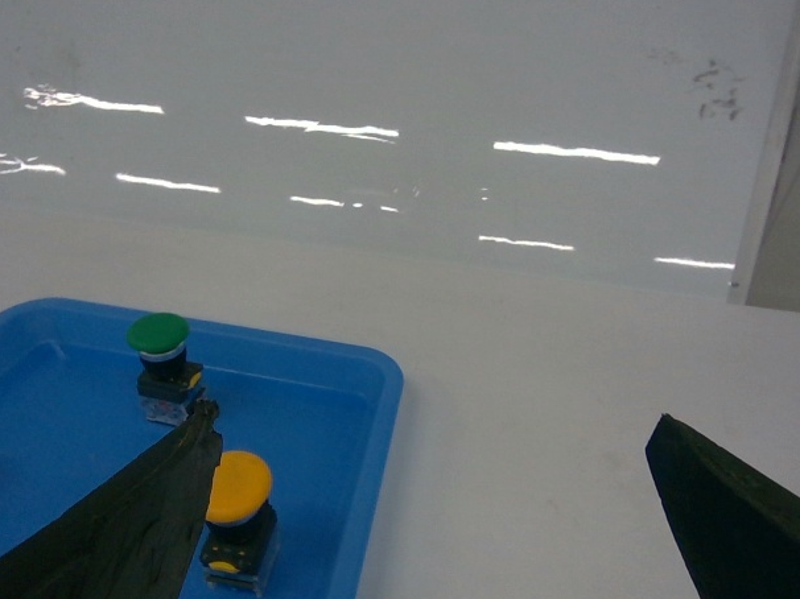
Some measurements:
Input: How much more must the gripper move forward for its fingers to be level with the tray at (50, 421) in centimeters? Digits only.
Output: 20.3
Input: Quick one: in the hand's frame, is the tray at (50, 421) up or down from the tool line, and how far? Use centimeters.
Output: 18.6 down
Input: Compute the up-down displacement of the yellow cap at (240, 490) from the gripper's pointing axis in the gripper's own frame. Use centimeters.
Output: 12.6 down
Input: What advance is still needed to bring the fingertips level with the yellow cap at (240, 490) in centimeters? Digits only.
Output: 9.4
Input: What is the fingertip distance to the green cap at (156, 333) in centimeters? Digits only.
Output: 28.6
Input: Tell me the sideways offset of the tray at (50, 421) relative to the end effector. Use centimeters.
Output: 24.8 to the left
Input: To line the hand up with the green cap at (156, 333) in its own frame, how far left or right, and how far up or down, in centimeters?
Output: 15.9 to the left, 11.4 down
